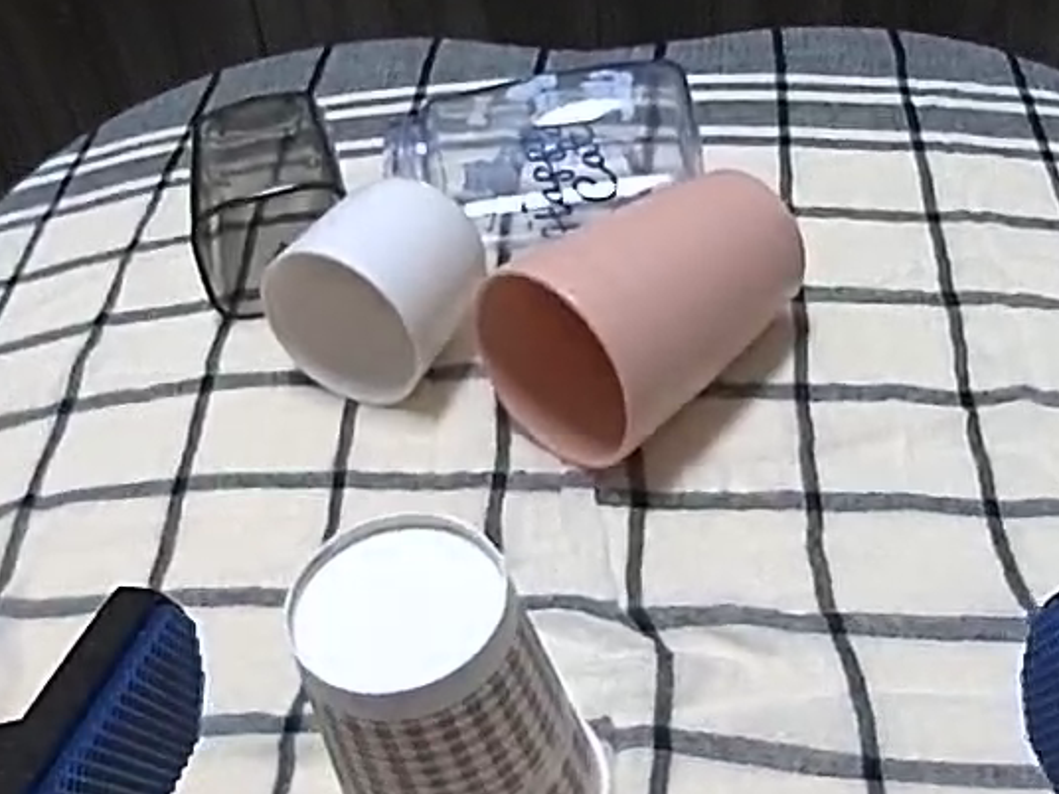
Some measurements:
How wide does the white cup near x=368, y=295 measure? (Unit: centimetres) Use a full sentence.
A gripper closing on the white cup near x=368, y=295 needs an opening of about 8.5 cm.
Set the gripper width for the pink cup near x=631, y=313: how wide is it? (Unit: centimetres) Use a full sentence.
For the pink cup near x=631, y=313, the width is 6.5 cm.
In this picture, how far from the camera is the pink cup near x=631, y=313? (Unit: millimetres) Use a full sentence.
From the viewpoint of this photo, the pink cup near x=631, y=313 is 375 mm away.
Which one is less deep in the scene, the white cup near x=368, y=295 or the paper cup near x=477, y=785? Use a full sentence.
Of the white cup near x=368, y=295 and the paper cup near x=477, y=785, the lower depth value goes to the paper cup.
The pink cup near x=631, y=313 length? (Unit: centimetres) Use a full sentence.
The longest visible dimension of the pink cup near x=631, y=313 is 12.2 cm.
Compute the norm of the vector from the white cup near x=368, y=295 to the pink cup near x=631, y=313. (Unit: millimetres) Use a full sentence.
The segment joining the white cup near x=368, y=295 and the pink cup near x=631, y=313 has a length of 96 mm.
